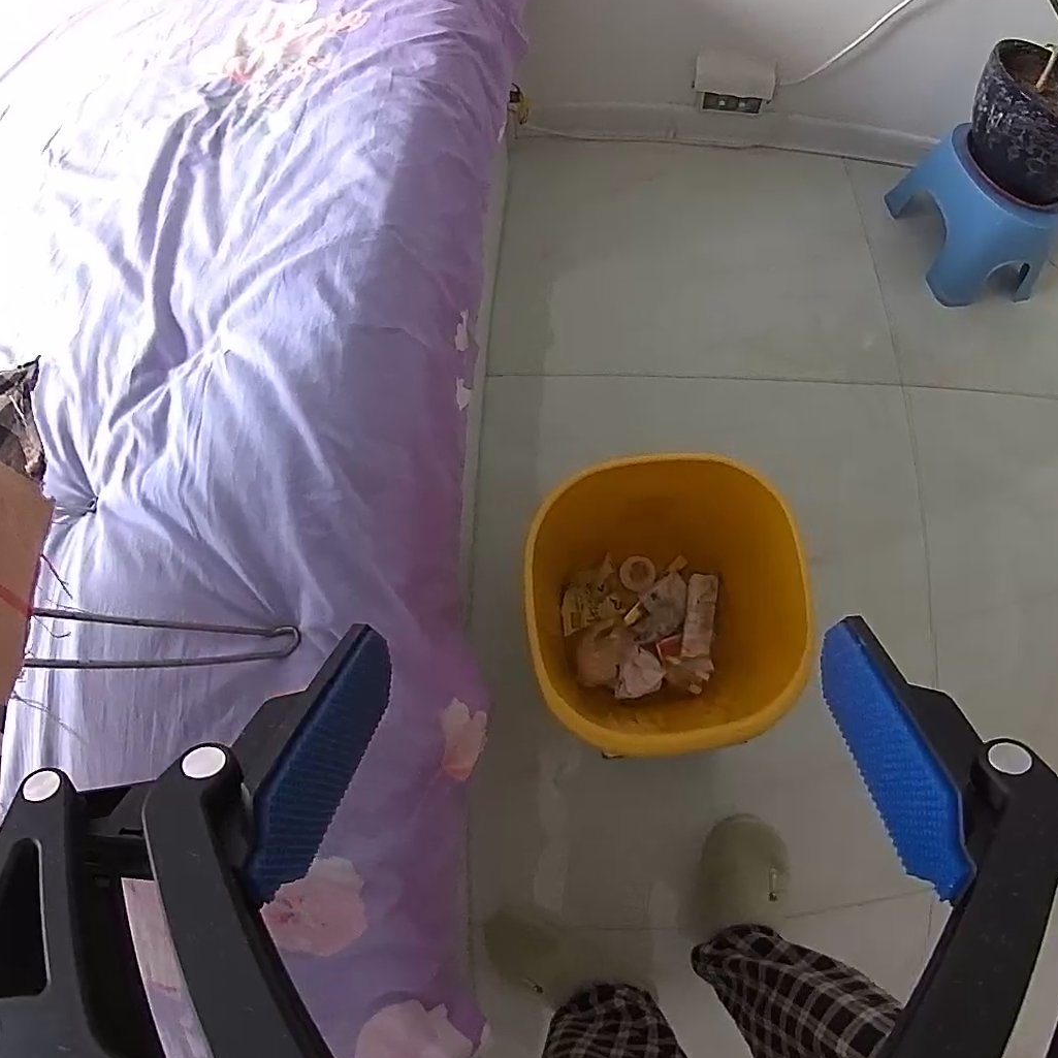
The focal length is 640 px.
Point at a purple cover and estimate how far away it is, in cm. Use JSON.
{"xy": [229, 216], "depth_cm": 44.8}
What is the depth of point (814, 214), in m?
1.06
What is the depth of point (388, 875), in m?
0.32
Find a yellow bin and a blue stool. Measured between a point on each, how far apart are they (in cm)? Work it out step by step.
Yellow bin: pixel (756, 505), depth ≈ 50.6 cm
Blue stool: pixel (983, 226), depth ≈ 85.3 cm
Gap across the image ≈ 64.5 cm
Depth gap = 85.3 - 50.6 = 34.7 cm
Distance = sqrt(gap across the image^2 + depth gap^2) = sqrt(64.5^2 + 34.7^2) = 73.2 cm
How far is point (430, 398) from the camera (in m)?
0.45
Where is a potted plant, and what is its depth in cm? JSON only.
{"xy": [1045, 113], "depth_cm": 63.1}
